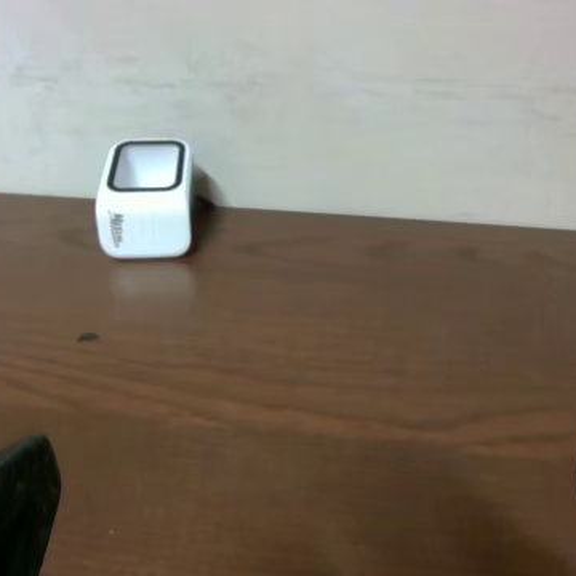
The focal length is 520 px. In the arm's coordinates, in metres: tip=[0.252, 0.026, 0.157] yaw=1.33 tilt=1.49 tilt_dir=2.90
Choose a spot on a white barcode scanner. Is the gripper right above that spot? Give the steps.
White barcode scanner: pixel (146, 199)
Spot straight below the gripper: below the image
Gap right in the image ~ -0.153 m
Gap up in the image ~ 0.390 m
Image right, in the arm's axes = (cos(yaw), sin(yaw)) = (cos(1.33), sin(1.33)) = (0.238, 0.971)
Image up, in the arm's axes = (-sin(yaw), cos(yaw)) = (-0.971, 0.238)
Move = gap right * image right + gap up * image up = -0.153 * (0.238, 0.971) + 0.390 * (-0.971, 0.238) = (-0.415, -0.056) m
Target = tip + move = (0.252, 0.026) + (-0.415, -0.056) = (-0.163, -0.030) m
Length of the move = sqrt((-0.415)**2 + (-0.056)**2) = 0.419 m
Lined up (within 0.02 m)? 0.419 >= 0.02, so no
